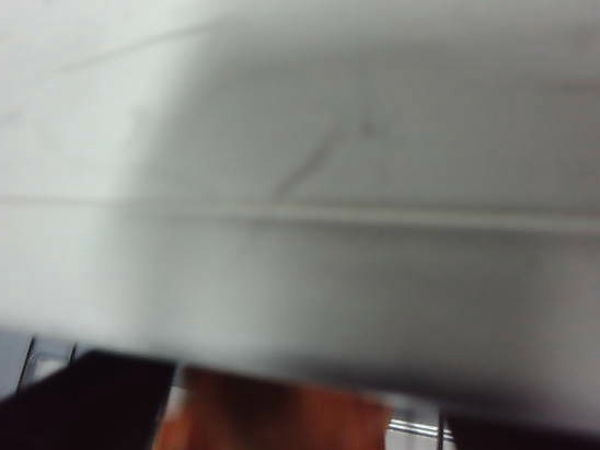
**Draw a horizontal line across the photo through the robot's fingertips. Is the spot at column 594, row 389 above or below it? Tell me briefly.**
The spot at column 594, row 389 appears below the robot's fingertips in the photo.

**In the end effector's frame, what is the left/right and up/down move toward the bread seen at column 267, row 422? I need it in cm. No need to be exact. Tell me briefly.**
Correction is 1cm to the left and 4cm down.

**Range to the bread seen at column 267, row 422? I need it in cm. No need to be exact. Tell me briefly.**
14cm from the camera.

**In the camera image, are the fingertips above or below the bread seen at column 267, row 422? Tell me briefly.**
In the camera image, the fingertips are above the bread seen at column 267, row 422.

